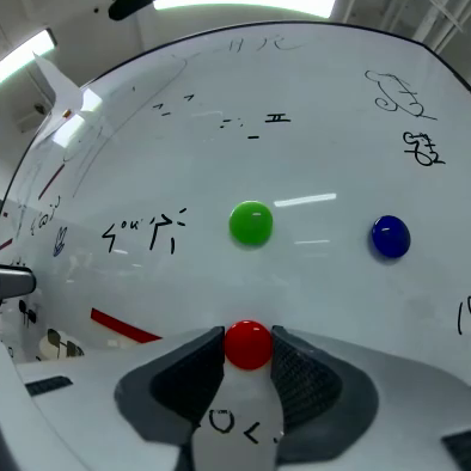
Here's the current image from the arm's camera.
Question: Give me the width of the green magnet at pixel (252, 224), please.
Answer: I'd put it at 1.1 inches.

